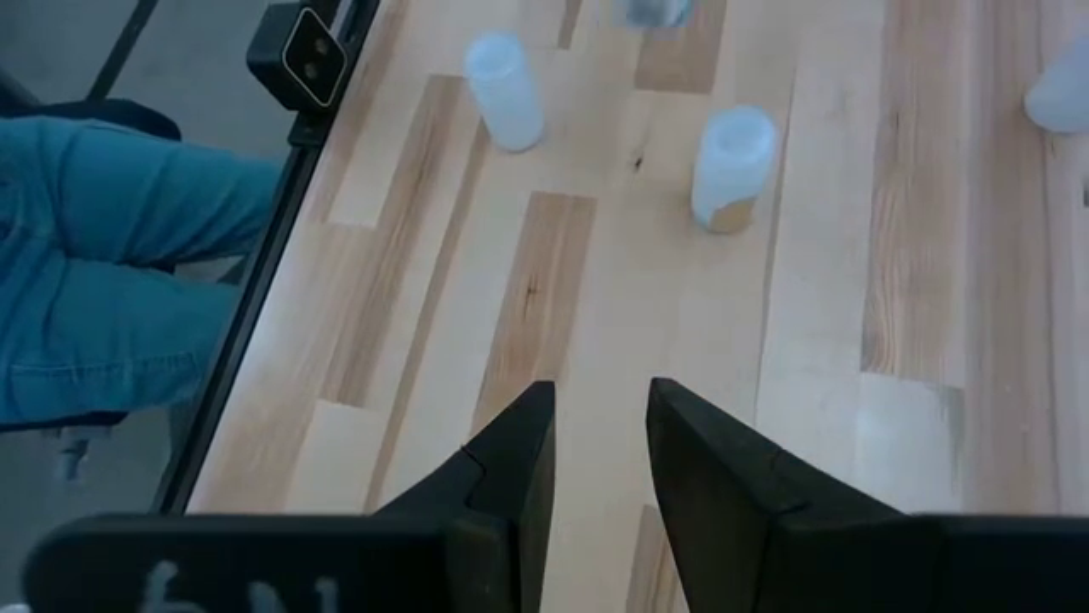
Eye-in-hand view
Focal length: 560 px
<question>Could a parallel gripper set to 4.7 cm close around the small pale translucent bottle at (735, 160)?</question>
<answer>yes</answer>
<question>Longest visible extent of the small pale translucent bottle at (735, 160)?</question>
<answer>6.4 cm</answer>
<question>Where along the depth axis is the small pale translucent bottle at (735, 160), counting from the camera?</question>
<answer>23.5 cm</answer>
